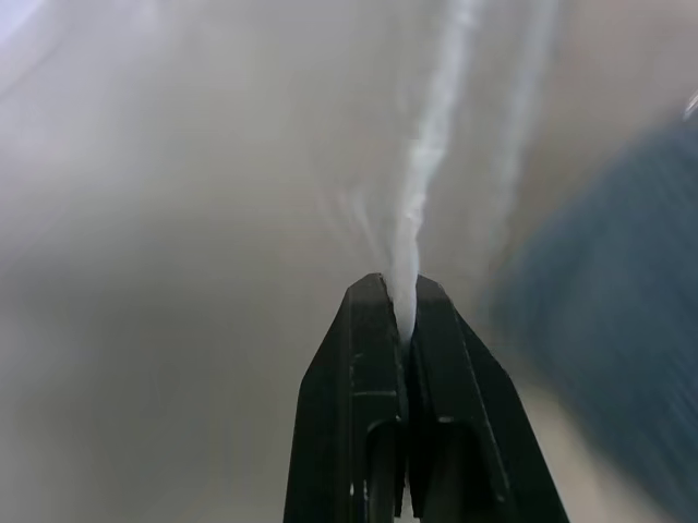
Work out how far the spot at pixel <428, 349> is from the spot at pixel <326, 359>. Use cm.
approx 1.6cm

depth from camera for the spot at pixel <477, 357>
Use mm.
It's roughly 67mm from the lens.

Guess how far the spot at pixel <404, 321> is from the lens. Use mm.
73mm or so.

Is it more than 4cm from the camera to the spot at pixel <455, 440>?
Yep.

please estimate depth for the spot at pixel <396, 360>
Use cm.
The camera is 6.4cm from the spot at pixel <396, 360>.

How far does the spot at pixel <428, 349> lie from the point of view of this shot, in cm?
I'd say 6.6cm.

